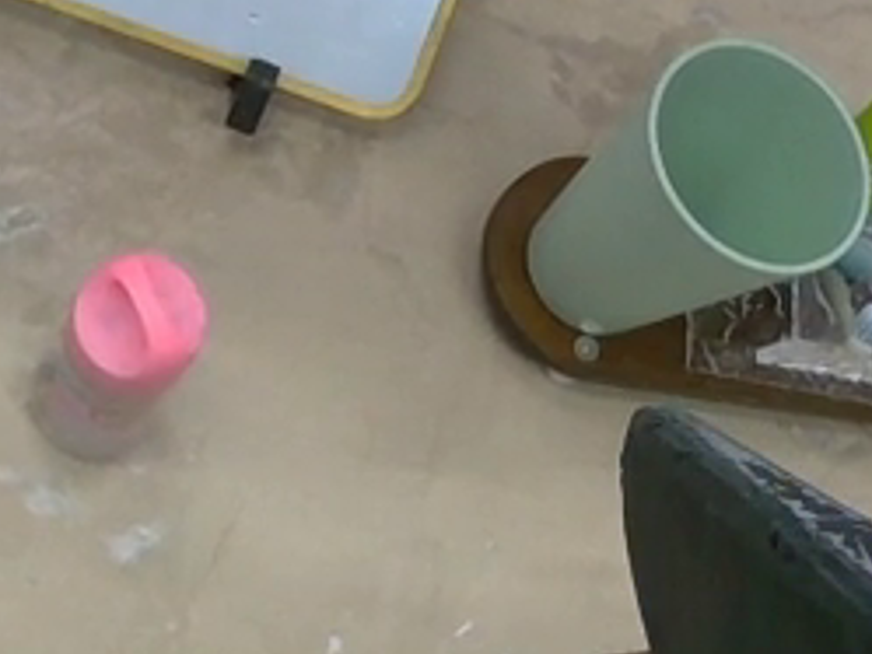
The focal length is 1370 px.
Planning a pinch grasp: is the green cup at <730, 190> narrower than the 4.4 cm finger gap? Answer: No.
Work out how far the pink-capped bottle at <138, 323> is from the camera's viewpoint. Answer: Approx. 41.3 cm.
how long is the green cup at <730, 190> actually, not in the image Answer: Approx. 12.6 cm.
